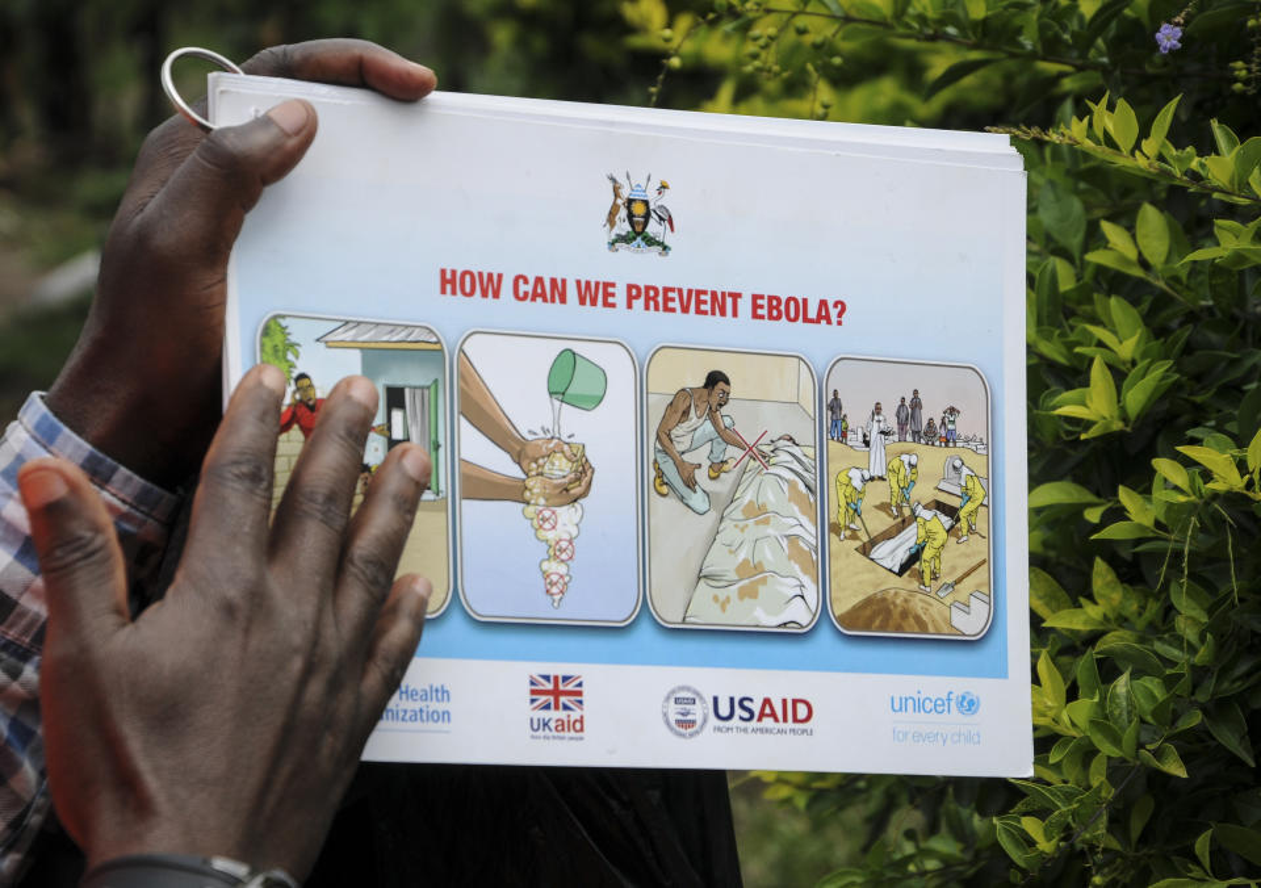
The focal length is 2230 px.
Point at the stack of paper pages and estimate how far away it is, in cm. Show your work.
Pixel: (670, 423)
Edges: (217, 108), (1025, 666)
Size in pixels = √((1025 − 217)² + (666 − 108)²) = 982 px
Physical size ≈ 34.2 cm
Distance = focal length × physical size ÷ size in pixels = 2230 × 34.2 ÷ 982 = 77.7 cm
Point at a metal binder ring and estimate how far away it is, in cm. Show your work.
Pixel: (176, 95)
Edges: (184, 118), (200, 47)
Size in pixels = √((200 − 184)² + (118 − 47)²) = 73 px
Physical size ≈ 2.4 cm
Distance = focal length × physical size ÷ size in pixels = 2230 × 2.4 ÷ 73 = 73.3 cm
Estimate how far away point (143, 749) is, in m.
0.666
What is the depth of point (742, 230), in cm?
79.4
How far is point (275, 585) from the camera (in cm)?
69.0
